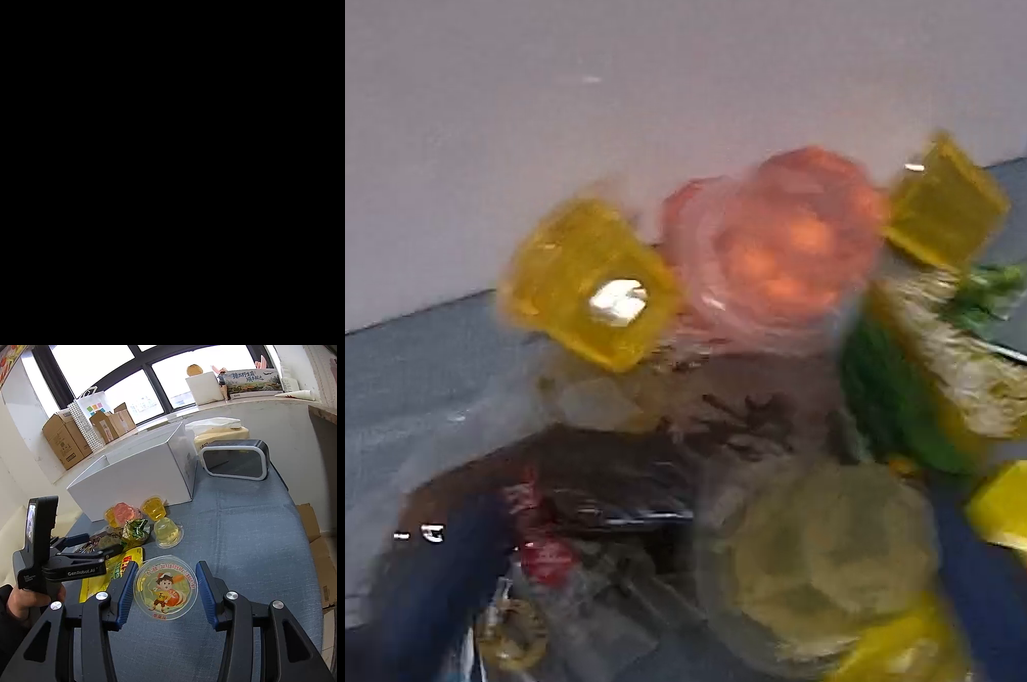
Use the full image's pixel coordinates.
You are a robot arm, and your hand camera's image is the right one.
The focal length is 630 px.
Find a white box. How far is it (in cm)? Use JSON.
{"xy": [573, 40], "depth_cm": 13.3}
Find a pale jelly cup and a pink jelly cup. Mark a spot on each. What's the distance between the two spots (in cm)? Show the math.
Pale jelly cup: pixel (816, 560), depth ~ 10.1 cm
Pink jelly cup: pixel (786, 244), depth ~ 13.5 cm
Gap in the image plane ~ 5.7 cm
Depth gap = 13.5 - 10.1 = 3.4 cm
Straight-line distance = sqrt(gap in the image plane**2 + depth gap**2) = sqrt(5.7**2 + 3.4**2) = 6.6 cm
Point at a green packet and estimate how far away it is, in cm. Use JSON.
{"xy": [941, 385], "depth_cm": 11.9}
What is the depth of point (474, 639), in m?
0.110
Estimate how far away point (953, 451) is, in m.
0.119
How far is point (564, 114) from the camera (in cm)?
14.8
